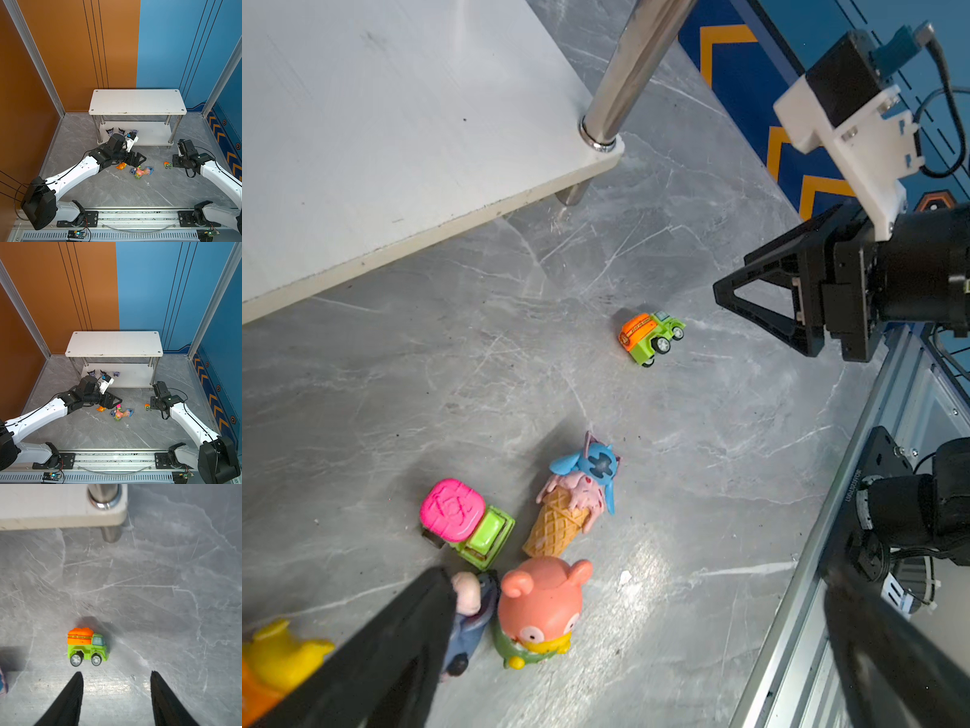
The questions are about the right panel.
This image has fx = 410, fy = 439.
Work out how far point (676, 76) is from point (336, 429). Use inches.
around 20.0 inches
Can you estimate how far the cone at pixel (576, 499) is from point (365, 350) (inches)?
around 5.9 inches
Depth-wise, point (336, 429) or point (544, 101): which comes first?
point (336, 429)
